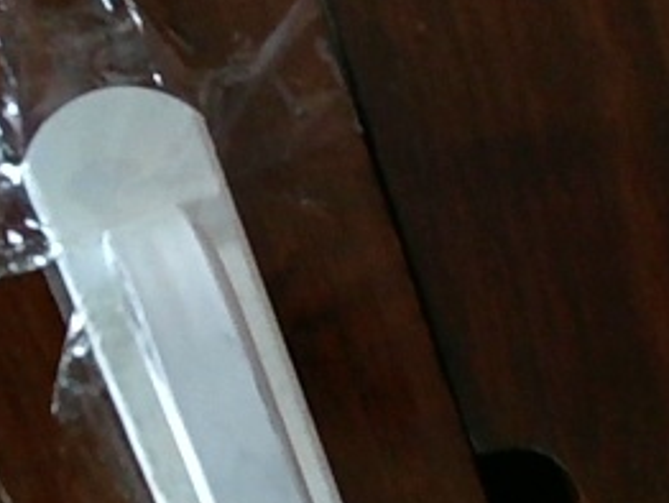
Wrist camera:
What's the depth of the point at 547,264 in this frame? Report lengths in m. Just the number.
0.201
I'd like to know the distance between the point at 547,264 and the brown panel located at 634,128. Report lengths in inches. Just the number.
1.3
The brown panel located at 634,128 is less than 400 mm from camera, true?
Yep.
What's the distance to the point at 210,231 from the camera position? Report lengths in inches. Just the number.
6.8
